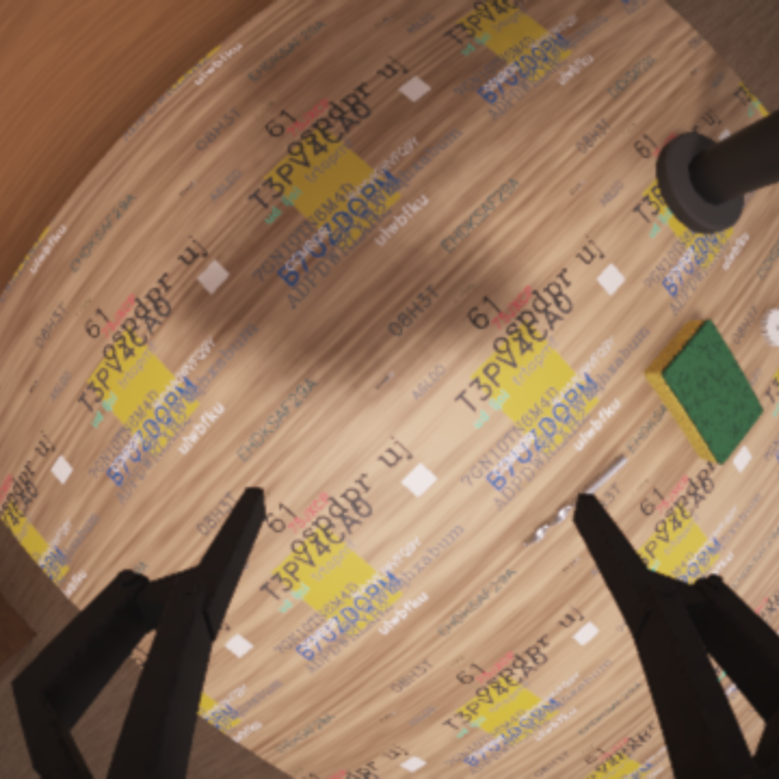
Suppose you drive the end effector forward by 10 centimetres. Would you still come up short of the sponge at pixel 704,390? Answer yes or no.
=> yes
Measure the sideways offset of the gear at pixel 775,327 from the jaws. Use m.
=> Close to 0.339 metres to the right.
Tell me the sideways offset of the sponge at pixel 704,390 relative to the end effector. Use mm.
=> Looks like 228 millimetres to the right.
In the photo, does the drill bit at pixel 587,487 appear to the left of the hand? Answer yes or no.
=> no
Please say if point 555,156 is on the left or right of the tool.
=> For point 555,156, it's right.
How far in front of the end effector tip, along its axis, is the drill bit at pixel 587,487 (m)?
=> Estimated 0.180 metres.
